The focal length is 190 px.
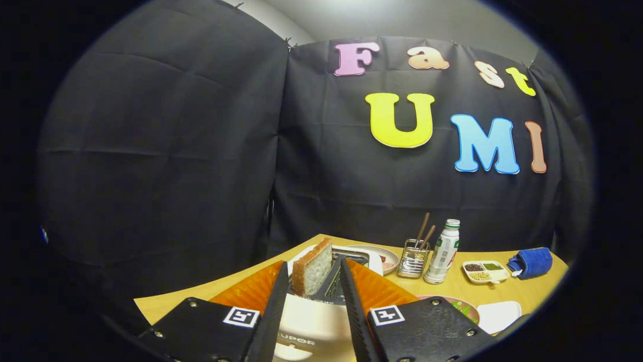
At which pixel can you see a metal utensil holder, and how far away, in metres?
(413, 260), 0.462 metres

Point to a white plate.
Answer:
[384, 258]

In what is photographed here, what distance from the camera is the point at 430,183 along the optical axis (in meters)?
0.741

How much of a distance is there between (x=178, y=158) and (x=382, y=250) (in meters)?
0.826

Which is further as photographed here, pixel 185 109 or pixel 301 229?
pixel 301 229

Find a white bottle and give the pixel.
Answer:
(443, 252)

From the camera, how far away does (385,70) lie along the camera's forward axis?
33.22 inches

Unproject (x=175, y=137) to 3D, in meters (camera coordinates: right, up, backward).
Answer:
(-0.518, 0.182, -0.522)

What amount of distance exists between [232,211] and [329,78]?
0.958 metres

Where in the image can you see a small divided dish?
(485, 271)

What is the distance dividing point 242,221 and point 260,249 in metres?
0.240

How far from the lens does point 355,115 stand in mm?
885

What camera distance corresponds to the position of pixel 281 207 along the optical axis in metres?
1.008

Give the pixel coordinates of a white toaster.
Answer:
[311, 334]

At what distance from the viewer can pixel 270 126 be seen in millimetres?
965

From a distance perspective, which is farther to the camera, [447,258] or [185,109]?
[185,109]

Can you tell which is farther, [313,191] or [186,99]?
[313,191]

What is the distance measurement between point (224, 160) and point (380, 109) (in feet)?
2.511

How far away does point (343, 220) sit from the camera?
87.2cm

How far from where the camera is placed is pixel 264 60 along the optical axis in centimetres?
84.4

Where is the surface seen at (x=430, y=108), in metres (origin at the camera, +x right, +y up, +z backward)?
(0.521, 0.404, -0.751)

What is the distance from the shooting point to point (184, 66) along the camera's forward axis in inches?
18.04

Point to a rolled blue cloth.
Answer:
[531, 262]
